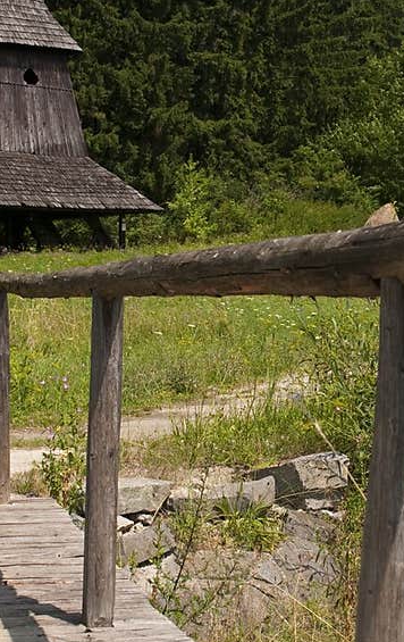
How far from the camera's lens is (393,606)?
7.40 feet

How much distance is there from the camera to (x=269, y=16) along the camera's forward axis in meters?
42.8

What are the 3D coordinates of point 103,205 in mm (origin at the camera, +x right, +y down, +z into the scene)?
(-2508, -2947, 32146)

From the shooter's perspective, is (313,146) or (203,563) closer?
(203,563)

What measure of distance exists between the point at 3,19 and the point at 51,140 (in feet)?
10.7

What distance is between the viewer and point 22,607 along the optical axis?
16.1ft

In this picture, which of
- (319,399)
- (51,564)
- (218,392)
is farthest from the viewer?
(218,392)

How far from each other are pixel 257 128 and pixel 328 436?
34.2 m

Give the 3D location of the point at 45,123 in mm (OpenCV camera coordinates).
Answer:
(-4103, -5179, 33168)

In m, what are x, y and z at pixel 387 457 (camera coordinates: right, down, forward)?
(0.33, 0.25, 2.25)

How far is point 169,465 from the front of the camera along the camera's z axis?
29.5ft

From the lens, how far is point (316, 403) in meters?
9.18

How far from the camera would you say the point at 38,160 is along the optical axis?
3240 cm

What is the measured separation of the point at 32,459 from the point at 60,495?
1151 mm

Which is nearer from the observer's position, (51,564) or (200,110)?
(51,564)

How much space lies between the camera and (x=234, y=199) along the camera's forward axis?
39817 millimetres

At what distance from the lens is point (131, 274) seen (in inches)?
163

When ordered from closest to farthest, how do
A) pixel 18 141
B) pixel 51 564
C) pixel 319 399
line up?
pixel 51 564
pixel 319 399
pixel 18 141

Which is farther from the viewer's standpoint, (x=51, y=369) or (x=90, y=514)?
(x=51, y=369)

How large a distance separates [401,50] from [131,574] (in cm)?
4103

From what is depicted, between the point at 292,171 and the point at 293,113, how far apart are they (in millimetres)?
2741

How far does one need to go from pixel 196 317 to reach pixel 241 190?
22738 mm

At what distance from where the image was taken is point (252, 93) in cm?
4254
